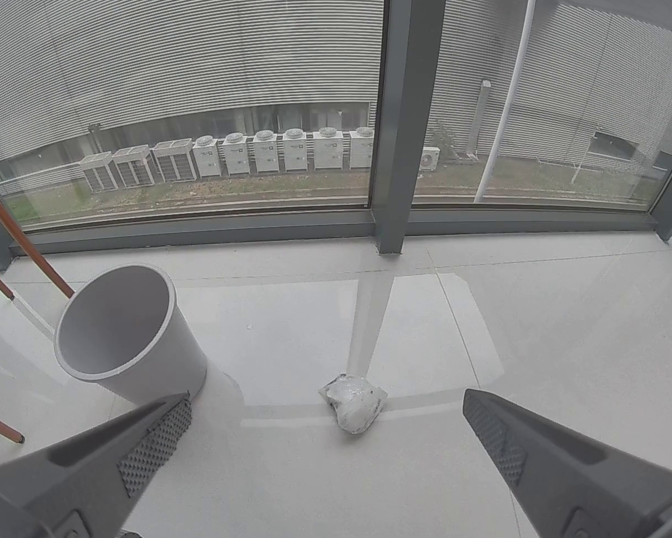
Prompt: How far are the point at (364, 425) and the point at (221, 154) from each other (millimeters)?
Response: It's about 762 millimeters.

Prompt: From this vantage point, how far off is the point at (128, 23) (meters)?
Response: 0.436 meters, roughly.

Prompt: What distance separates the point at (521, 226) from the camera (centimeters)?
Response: Somewhere near 90.7 centimeters.

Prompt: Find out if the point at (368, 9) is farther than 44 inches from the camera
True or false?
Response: False.

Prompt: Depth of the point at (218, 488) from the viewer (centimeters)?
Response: Maybe 42.0 centimeters.

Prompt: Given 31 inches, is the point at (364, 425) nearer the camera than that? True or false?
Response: True.

